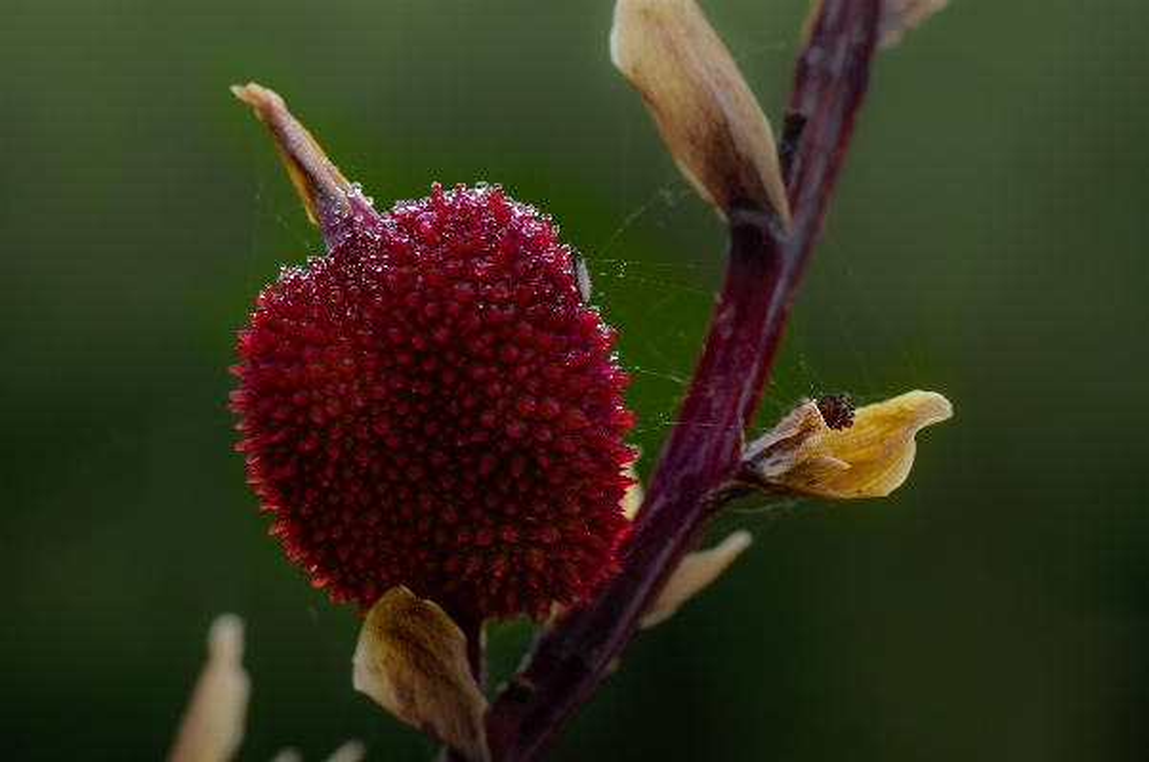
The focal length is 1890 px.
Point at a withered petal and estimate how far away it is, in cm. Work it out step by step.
Position in the image: (842, 451)
Endpoints: (737, 480), (951, 413)
Apparent span = √((951 − 737)² + (480 − 413)²) = 224 px
Actual span ≈ 1.2 cm
Depth = focal length × actual span / apparent span = 1890 × 1.2 / 224 = 10.1 cm
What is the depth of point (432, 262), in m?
0.100
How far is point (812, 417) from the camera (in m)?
0.103
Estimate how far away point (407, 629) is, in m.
0.100
